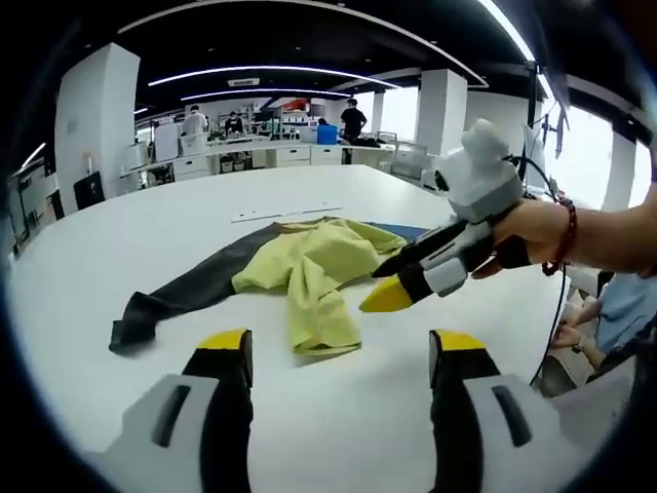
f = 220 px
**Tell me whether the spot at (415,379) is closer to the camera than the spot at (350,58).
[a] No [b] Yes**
b

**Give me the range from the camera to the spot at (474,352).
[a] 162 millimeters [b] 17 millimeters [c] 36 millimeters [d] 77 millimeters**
d

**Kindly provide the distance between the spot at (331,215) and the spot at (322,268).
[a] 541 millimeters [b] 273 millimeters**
b

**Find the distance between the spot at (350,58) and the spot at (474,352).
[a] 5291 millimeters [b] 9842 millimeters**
a

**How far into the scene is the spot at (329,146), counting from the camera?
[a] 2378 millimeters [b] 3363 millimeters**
a

